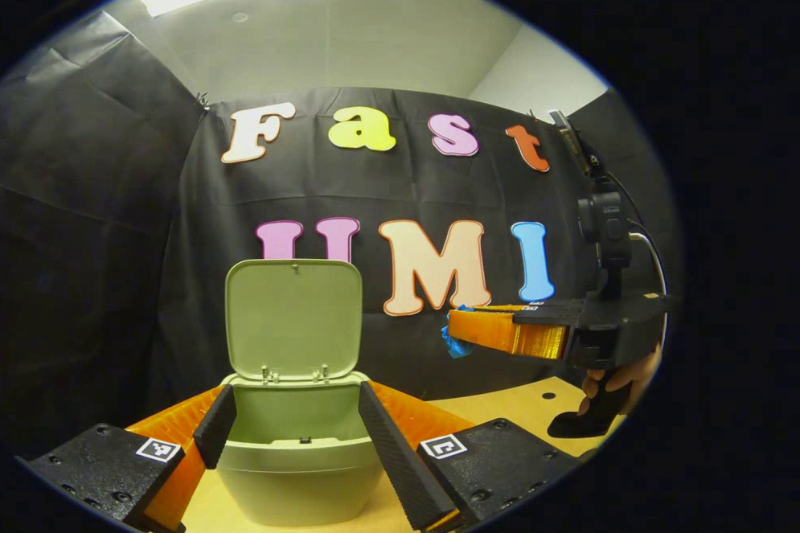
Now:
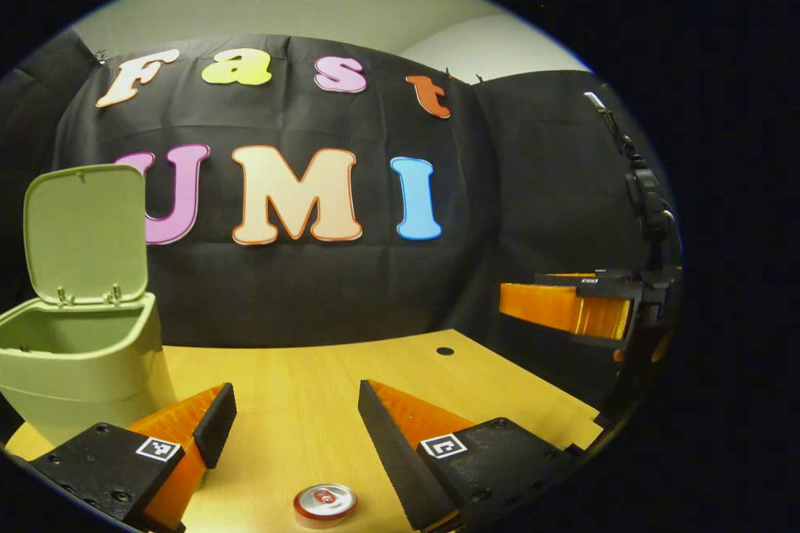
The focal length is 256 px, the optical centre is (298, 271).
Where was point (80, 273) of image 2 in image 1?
[287, 355]
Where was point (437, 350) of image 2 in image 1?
[542, 395]
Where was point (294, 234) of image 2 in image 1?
[436, 305]
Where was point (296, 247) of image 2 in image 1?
[435, 315]
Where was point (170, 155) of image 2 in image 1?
[320, 227]
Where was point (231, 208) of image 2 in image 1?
[380, 281]
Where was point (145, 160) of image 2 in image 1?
[293, 229]
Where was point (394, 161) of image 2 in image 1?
[514, 227]
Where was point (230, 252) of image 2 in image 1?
[378, 321]
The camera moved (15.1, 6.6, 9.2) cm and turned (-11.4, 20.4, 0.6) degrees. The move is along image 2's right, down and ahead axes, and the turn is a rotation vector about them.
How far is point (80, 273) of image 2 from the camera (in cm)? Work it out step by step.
Same point in image 1: (287, 355)
Lens distortion: too large to triangulate
Estimated depth ≈ 25.5 cm
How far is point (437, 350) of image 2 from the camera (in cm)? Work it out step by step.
Same point in image 1: (542, 395)
Lens distortion: too large to triangulate
Estimated depth ≈ 61.0 cm
